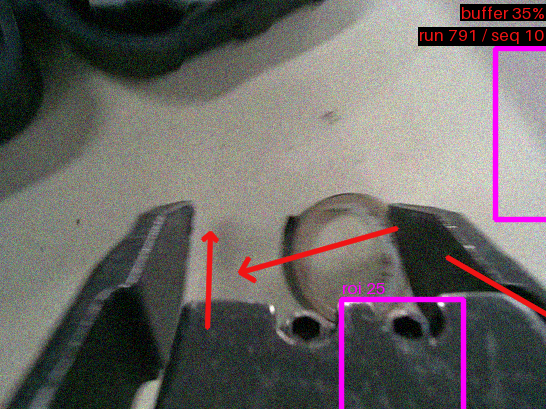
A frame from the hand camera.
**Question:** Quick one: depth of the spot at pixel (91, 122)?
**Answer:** 13.0 centimeters

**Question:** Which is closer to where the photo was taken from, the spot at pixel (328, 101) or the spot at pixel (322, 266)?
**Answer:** the spot at pixel (322, 266)

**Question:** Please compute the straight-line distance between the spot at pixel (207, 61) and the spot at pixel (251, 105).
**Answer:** 2.7 centimeters

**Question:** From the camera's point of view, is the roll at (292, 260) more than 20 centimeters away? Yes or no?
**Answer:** no

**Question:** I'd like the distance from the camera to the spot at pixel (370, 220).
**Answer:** 13.0 centimeters

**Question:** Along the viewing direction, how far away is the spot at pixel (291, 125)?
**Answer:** 14.1 centimeters

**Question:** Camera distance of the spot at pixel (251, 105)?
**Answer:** 13.9 centimeters

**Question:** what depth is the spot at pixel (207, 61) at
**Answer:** 14.2 centimeters

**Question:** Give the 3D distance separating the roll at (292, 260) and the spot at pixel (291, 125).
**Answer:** 5.6 centimeters

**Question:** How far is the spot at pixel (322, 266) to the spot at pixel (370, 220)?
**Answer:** 2.7 centimeters

